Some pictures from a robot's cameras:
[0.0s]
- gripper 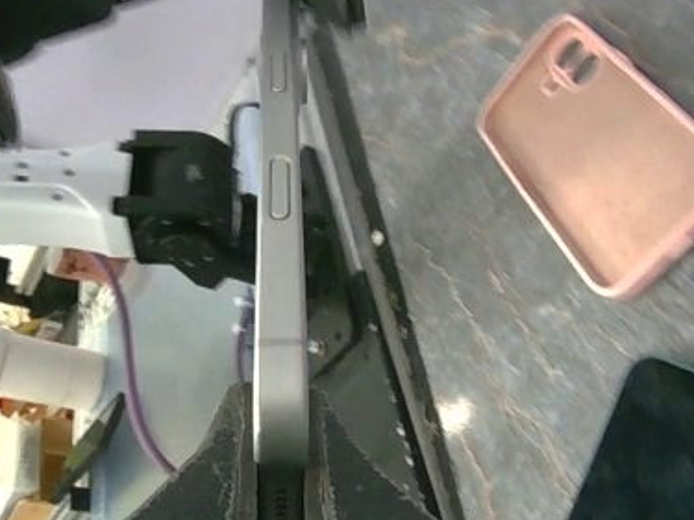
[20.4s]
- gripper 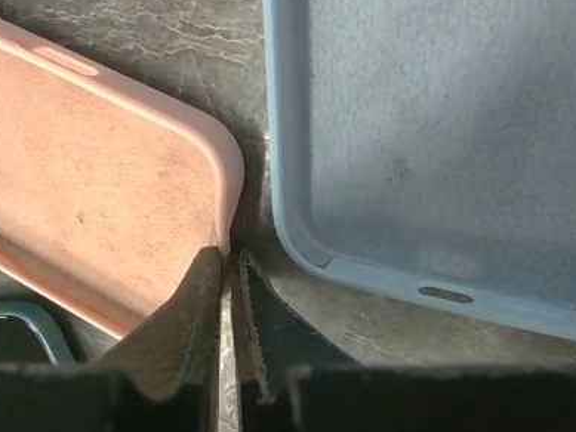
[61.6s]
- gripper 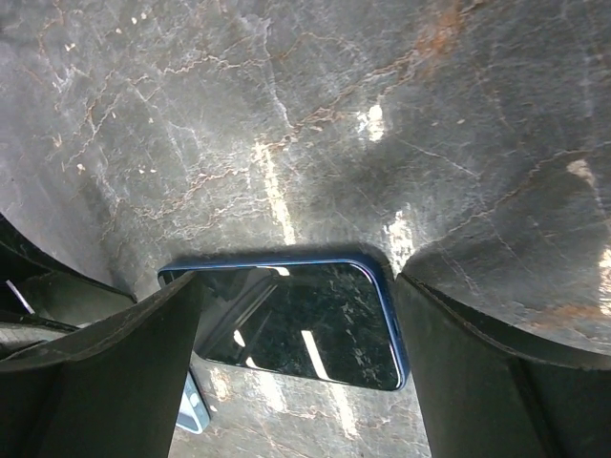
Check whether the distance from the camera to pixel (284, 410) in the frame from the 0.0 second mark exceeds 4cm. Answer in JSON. {"estimate": true}
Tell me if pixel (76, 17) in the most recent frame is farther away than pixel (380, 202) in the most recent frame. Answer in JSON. {"estimate": true}
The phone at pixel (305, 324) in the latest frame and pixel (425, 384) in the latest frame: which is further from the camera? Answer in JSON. {"estimate": "phone at pixel (305, 324) in the latest frame"}
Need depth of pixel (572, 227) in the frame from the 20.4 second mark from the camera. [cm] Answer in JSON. {"estimate_cm": 11.3}
